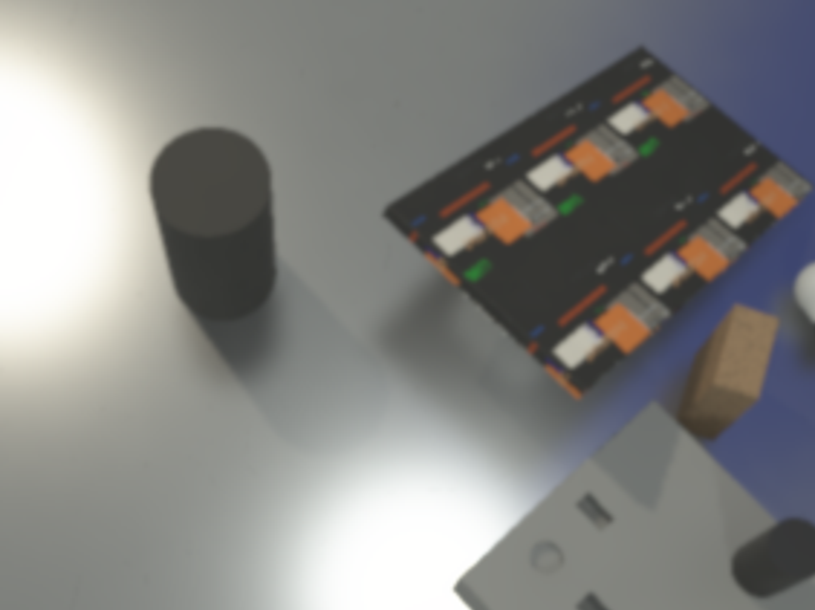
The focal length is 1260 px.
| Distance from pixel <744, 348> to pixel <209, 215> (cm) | 20.1 cm |
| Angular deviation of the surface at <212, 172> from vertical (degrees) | 90 degrees |
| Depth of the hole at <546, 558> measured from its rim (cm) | 0.4 cm |
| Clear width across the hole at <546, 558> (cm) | 1.2 cm |
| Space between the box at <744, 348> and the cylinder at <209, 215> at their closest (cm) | 17.2 cm |
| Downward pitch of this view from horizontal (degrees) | 67 degrees |
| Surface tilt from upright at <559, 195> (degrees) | 68 degrees |
